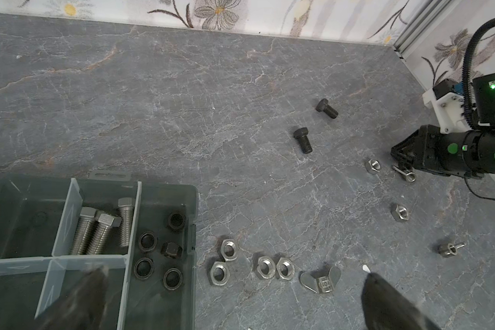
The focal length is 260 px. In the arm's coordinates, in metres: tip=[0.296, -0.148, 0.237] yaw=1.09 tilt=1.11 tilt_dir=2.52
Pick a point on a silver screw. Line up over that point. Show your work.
Silver screw: pixel (108, 221)
Spot straight below the gripper: (169, 317)
Error right in the picture ~ -0.077 m
Error up in the picture ~ 0.077 m
Picture right, in the arm's axes = (cos(yaw), sin(yaw)) = (cos(1.09), sin(1.09)) = (0.462, 0.887)
Picture up, in the arm's axes = (-sin(yaw), cos(yaw)) = (-0.887, 0.462)
Move = error right * picture right + error up * picture up = -0.077 * (0.462, 0.887) + 0.077 * (-0.887, 0.462) = (-0.104, -0.033) m
New position = tip + move = (0.296, -0.148) + (-0.104, -0.033) = (0.192, -0.181) m
Length of the move = sqrt((-0.104)**2 + (-0.033)**2) = 0.109 m
Lined up to begin with (within 0.02 m)? 0.109 >= 0.02, so no
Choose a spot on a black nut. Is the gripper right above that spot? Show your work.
Black nut: pixel (172, 250)
Spot straight below the gripper: (169, 317)
Error right in the picture ~ -0.007 m
Error up in the picture ~ 0.057 m
Picture right, in the arm's axes = (cos(yaw), sin(yaw)) = (cos(1.09), sin(1.09)) = (0.462, 0.887)
Picture up, in the arm's axes = (-sin(yaw), cos(yaw)) = (-0.887, 0.462)
Move = error right * picture right + error up * picture up = -0.007 * (0.462, 0.887) + 0.057 * (-0.887, 0.462) = (-0.054, 0.020) m
New position = tip + move = (0.296, -0.148) + (-0.054, 0.020) = (0.242, -0.128) m
Length of the move = sqrt((-0.054)**2 + 0.020**2) = 0.058 m
Lined up (within 0.02 m)? 0.058 >= 0.02, so no
